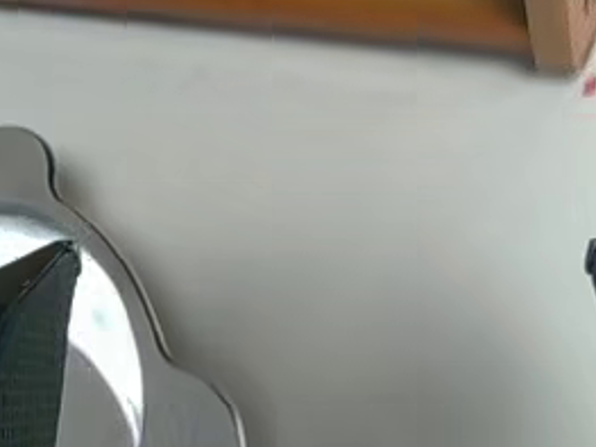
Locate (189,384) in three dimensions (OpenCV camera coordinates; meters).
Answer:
(-0.025, 0.037, 0.203)

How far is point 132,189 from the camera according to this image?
256mm

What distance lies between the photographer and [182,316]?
0.743ft

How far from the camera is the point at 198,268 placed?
0.234 m

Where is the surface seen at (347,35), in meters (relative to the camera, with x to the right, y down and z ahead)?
(0.014, -0.054, 0.256)

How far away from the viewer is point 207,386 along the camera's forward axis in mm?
203

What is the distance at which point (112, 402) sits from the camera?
219 millimetres

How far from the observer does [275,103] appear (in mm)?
255

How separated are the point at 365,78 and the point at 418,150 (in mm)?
30

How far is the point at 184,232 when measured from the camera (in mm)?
241

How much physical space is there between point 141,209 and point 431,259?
8.6cm

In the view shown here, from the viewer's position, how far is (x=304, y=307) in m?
0.216

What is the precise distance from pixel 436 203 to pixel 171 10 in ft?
0.365

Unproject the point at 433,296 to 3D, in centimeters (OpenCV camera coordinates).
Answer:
(3.1, 1.7, 20.8)

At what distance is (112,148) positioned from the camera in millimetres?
267

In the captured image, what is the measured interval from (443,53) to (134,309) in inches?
4.15
